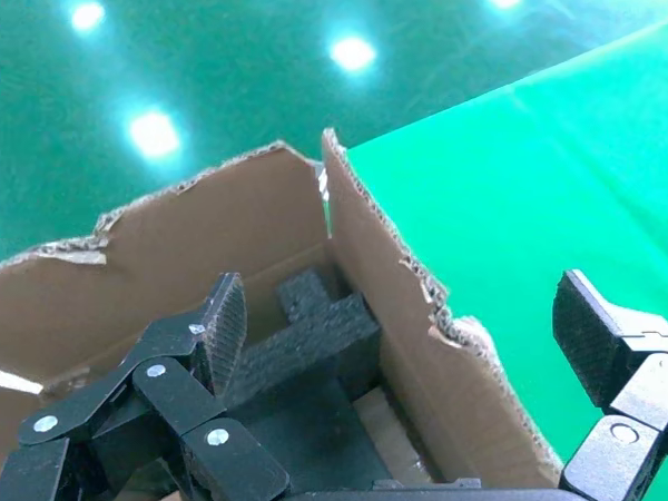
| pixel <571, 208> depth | 50.5 cm |
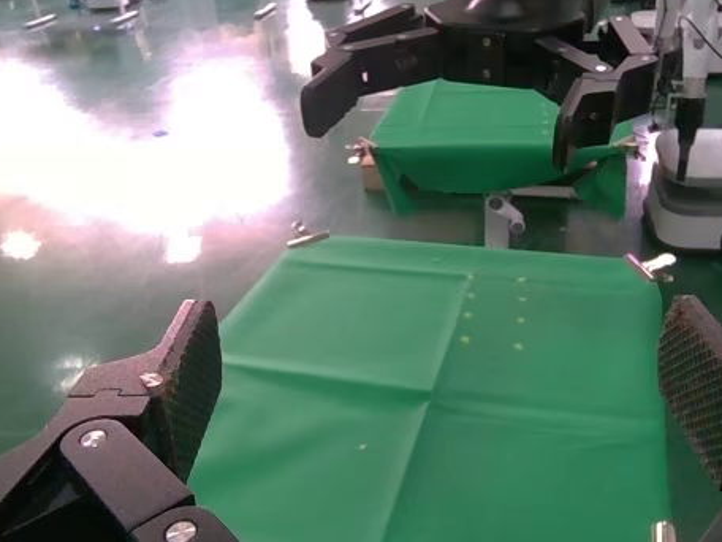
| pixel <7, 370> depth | 209.2 cm |
